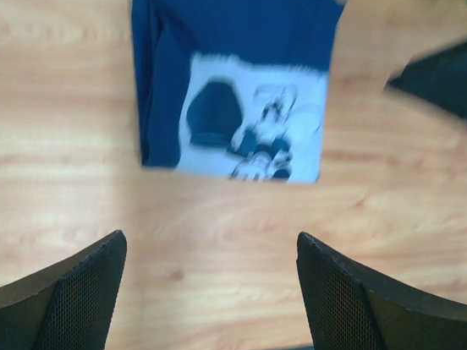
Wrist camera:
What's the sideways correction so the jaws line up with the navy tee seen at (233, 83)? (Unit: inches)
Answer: 0.8 in to the right to line up with the navy tee seen at (233, 83).
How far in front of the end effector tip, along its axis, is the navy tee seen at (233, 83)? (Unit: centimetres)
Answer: Around 22.2 cm to go.
